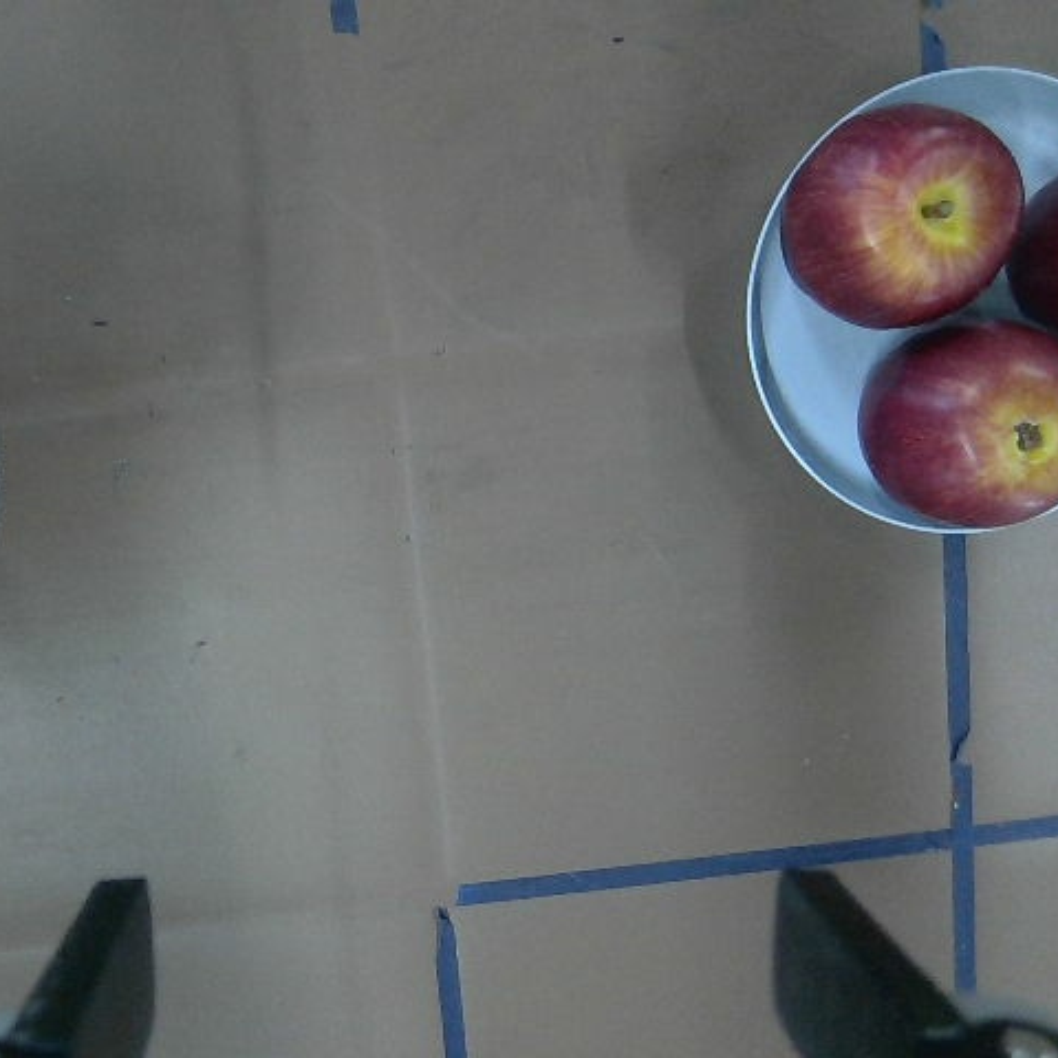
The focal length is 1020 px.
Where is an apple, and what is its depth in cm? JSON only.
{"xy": [902, 208], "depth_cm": 35.0}
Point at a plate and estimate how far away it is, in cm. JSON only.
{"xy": [810, 358], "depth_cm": 41.9}
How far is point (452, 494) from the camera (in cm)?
43.2
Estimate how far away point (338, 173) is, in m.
0.413
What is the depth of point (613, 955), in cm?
46.4
